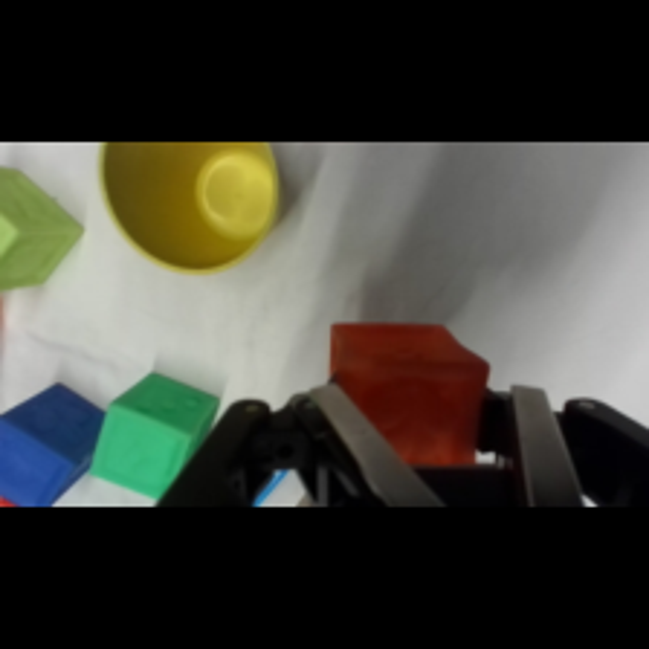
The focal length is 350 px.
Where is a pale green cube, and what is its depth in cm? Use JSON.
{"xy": [30, 230], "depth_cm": 19.8}
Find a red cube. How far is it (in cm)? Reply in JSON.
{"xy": [407, 389], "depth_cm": 12.5}
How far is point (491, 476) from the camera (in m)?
0.08
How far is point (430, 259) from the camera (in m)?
0.23
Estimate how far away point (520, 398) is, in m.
0.10
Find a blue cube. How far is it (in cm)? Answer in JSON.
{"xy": [47, 441], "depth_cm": 22.9}
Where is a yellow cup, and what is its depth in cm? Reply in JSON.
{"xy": [192, 201], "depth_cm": 21.9}
